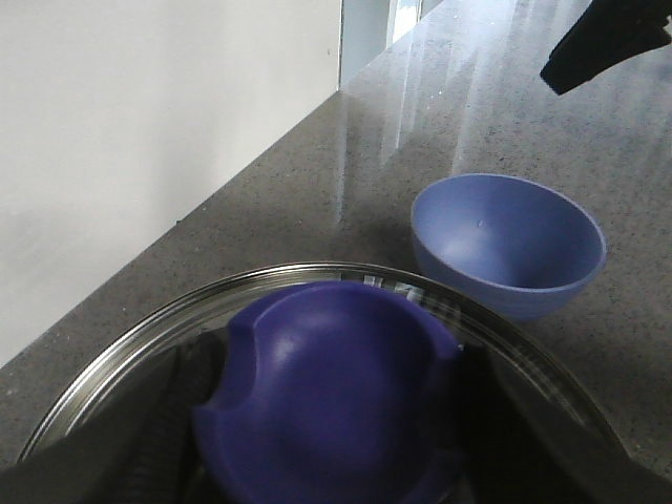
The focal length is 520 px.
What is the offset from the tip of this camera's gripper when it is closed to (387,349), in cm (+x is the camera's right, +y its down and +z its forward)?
(1.3, -0.3, 1.5)

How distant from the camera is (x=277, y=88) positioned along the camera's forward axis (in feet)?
1.945

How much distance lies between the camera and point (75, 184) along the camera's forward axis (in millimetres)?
370

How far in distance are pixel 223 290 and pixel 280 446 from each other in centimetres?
9.8

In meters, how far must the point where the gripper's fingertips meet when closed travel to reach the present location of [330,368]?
0.012

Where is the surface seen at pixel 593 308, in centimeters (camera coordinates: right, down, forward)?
(21.5, 6.4, 43.6)

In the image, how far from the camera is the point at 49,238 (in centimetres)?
36.6

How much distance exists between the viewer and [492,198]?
18.10 inches

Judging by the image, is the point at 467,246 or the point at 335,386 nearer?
the point at 335,386

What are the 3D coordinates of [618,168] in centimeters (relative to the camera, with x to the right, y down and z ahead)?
(33.2, -7.4, 61.4)

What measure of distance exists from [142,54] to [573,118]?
566mm

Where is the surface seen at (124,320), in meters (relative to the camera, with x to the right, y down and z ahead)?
(-0.164, 0.069, 0.402)

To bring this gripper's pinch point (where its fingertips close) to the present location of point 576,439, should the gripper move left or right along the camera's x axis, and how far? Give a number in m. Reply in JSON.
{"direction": "right", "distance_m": 0.035}

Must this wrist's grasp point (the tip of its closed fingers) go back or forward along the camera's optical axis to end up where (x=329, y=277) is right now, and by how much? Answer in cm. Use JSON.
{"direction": "forward", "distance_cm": 10.2}

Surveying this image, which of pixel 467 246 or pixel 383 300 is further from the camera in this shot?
pixel 467 246

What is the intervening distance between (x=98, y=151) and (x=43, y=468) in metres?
0.354

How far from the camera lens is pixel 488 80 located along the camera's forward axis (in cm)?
79.4

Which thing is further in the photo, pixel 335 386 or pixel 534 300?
pixel 534 300

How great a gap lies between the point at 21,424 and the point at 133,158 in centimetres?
20.4

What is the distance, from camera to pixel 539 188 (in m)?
0.460

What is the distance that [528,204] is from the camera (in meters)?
0.459

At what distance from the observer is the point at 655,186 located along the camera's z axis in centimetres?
58.7

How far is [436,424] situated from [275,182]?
0.460 meters

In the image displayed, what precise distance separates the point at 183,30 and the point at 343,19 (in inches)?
14.23

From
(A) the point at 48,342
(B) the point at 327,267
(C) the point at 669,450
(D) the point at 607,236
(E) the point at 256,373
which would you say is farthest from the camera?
(D) the point at 607,236

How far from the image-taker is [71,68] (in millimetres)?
338

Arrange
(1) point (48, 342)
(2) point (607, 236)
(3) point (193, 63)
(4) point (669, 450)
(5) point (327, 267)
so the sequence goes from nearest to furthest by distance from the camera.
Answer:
(5) point (327, 267)
(4) point (669, 450)
(1) point (48, 342)
(3) point (193, 63)
(2) point (607, 236)
